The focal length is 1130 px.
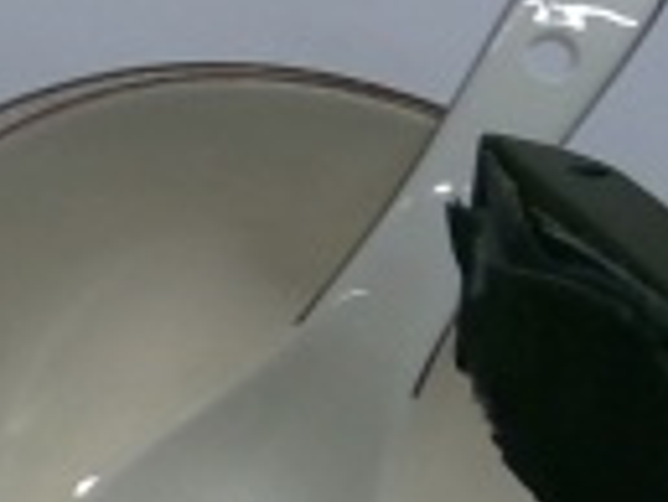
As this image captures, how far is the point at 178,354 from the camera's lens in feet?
0.574

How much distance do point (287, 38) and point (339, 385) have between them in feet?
0.417

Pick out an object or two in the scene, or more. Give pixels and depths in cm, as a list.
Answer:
- bowl (7, 313): 15.8 cm

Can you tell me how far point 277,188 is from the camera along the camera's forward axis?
6.70 inches

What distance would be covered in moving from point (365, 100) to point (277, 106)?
0.012m

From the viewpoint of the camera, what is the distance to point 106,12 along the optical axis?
0.261 meters

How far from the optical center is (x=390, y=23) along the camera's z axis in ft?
0.916

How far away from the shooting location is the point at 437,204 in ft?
0.521

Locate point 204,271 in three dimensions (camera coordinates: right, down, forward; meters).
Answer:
(-0.020, 0.003, 0.174)

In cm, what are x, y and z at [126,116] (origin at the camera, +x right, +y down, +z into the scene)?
(-2.9, -1.9, 15.7)

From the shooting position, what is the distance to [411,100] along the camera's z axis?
0.168 meters

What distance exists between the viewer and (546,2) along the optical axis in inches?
6.46

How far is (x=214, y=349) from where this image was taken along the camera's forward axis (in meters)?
0.177

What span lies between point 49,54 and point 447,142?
0.409 ft
